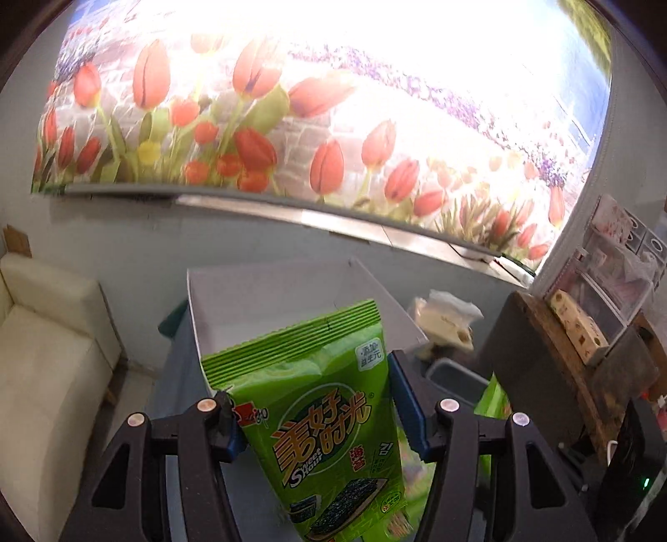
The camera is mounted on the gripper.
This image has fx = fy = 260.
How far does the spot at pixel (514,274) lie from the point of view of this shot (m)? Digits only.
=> 0.690
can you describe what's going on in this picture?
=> a pair of black gripper jaws is holding up a shiny snack packet in front of an open white box. behind it there's a window covered by a bright blind printed with tulips, with a cream sofa on the left and some plastic storage drawers on the right.
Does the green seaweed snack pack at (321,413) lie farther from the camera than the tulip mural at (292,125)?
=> No.
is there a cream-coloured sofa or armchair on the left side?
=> yes, there's a cream padded seat at the left edge.
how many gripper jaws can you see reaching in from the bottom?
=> two jaws
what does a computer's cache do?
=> it keeps frequently used data close at hand so the computer can get to it faster.
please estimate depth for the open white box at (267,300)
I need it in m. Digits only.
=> 0.414
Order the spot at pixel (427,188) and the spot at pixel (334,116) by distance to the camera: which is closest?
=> spot at pixel (334,116)
